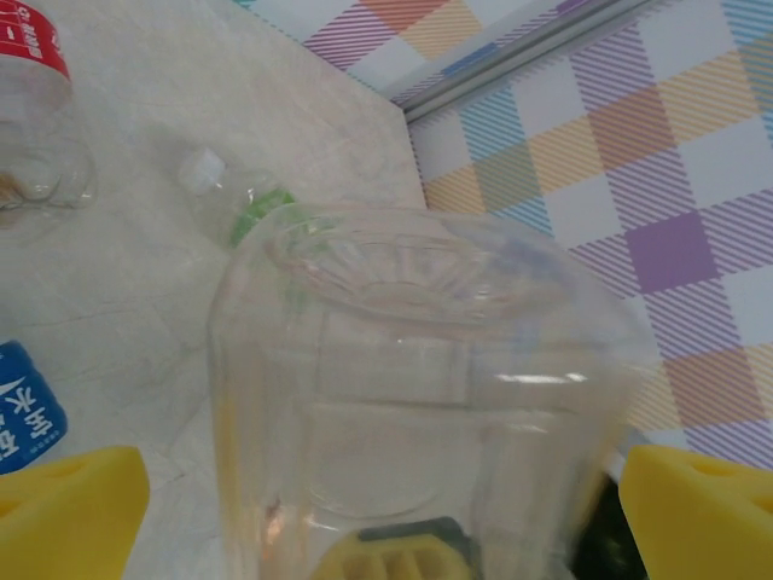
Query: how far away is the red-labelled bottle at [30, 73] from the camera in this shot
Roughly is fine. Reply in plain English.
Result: The red-labelled bottle at [30, 73] appears at a camera distance of 23 cm.
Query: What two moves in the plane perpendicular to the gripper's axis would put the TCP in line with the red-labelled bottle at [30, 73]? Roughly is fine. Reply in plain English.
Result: In gripper coordinates, pointing the fingers straight at the red-labelled bottle at [30, 73] calls for a shift of 17 cm left and 7 cm up.
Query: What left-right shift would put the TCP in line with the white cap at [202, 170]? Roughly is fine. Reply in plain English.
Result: With respect to the gripper tips, the lateral displacement of the white cap at [202, 170] is 12 cm left.
